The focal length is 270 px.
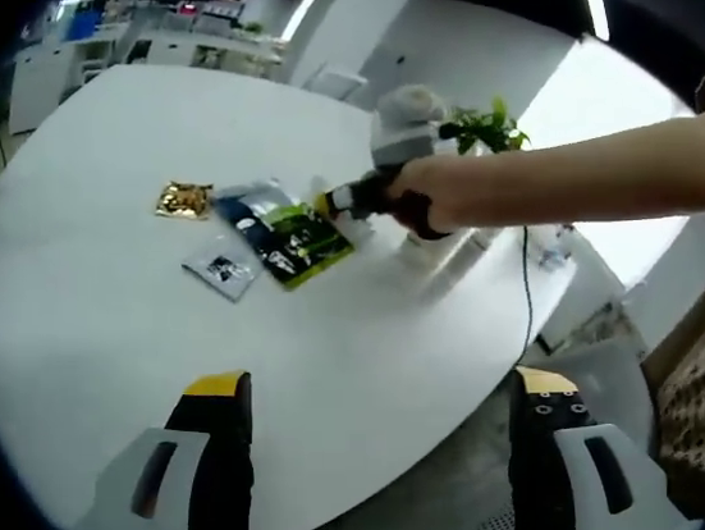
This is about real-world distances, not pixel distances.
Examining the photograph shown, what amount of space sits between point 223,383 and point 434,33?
11.607 ft

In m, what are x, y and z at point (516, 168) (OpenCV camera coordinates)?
(0.115, -0.068, 0.158)

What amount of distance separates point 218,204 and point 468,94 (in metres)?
2.84

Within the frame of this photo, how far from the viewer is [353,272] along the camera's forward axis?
308mm

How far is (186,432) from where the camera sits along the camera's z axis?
0.200 ft

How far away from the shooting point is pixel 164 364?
146mm

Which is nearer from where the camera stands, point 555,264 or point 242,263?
point 242,263

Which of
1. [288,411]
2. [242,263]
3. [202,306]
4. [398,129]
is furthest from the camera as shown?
[242,263]

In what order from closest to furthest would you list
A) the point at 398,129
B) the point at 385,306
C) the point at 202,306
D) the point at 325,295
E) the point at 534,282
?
the point at 202,306 → the point at 398,129 → the point at 325,295 → the point at 385,306 → the point at 534,282

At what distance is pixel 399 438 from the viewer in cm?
18.5

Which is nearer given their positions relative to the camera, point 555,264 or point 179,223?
point 179,223

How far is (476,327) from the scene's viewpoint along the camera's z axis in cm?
34.1

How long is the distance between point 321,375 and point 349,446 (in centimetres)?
6.1

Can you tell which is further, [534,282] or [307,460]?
[534,282]

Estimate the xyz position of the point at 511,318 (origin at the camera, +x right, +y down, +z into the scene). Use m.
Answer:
(0.274, 0.095, 0.407)

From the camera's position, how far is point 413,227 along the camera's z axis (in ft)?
0.82

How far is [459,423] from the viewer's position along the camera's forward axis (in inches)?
8.51

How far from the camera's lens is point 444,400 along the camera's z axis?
0.758 ft

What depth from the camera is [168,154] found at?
0.29 meters

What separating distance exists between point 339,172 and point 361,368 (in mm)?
372

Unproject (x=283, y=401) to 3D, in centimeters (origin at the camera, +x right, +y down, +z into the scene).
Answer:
(-5.1, 9.7, 17.2)

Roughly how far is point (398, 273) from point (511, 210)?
0.629 ft

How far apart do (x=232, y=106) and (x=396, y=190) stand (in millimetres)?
515
